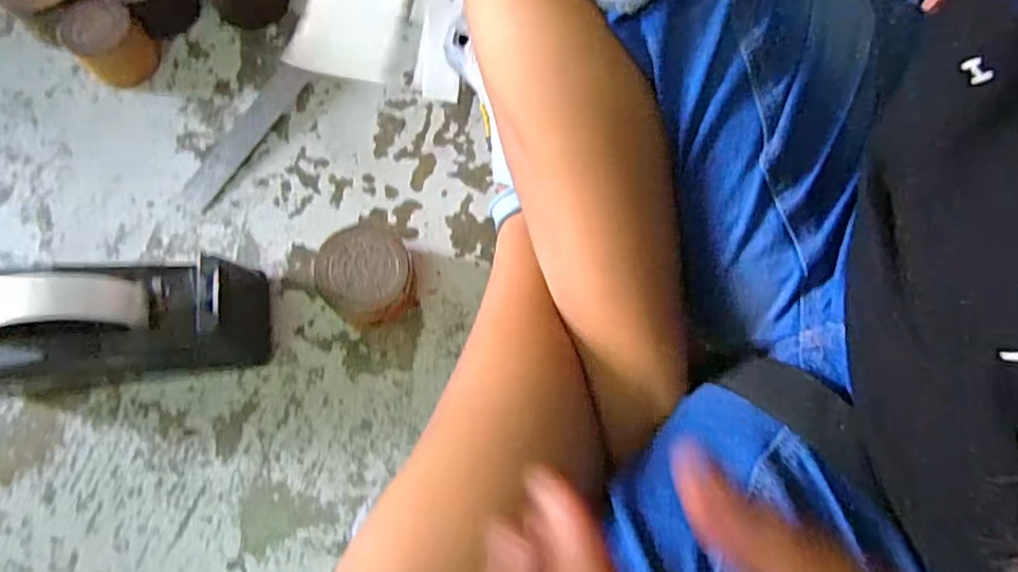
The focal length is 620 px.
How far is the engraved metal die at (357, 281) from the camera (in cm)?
47.7
